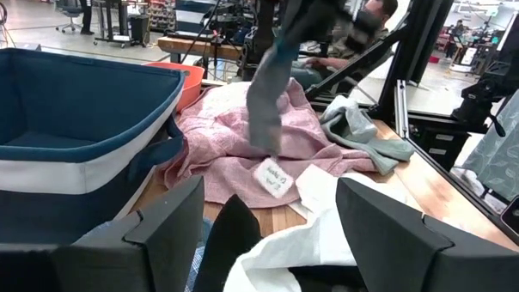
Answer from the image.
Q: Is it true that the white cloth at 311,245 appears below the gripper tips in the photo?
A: yes
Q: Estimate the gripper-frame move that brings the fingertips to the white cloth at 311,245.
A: 1.5 inches to the right, 3.2 inches down, 2.7 inches forward
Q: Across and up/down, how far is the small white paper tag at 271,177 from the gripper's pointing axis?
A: 1.1 inches to the right, 5.1 inches down
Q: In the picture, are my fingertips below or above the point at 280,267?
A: above
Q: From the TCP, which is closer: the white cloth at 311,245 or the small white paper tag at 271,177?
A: the white cloth
